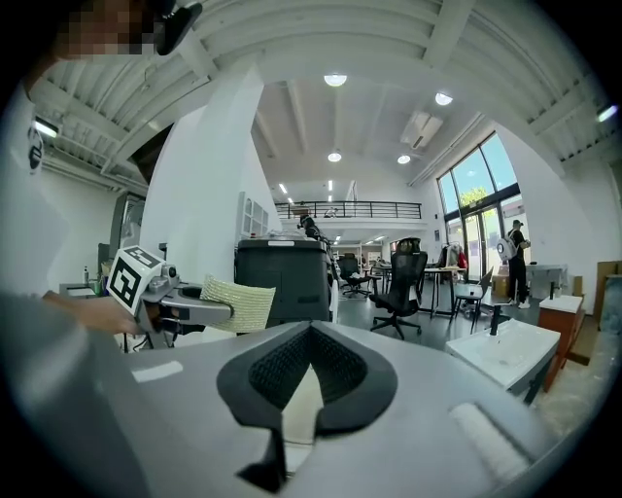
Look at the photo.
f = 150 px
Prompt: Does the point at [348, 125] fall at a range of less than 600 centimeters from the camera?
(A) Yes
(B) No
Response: (A) Yes

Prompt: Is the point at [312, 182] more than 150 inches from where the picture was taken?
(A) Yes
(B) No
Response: (A) Yes

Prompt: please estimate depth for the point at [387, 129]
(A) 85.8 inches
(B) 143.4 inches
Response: (B) 143.4 inches

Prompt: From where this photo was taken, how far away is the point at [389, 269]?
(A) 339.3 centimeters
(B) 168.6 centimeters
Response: (A) 339.3 centimeters

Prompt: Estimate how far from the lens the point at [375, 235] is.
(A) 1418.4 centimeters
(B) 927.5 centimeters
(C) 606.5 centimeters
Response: (C) 606.5 centimeters

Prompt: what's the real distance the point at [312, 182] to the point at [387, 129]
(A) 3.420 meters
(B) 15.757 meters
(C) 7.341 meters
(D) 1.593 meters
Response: (A) 3.420 meters

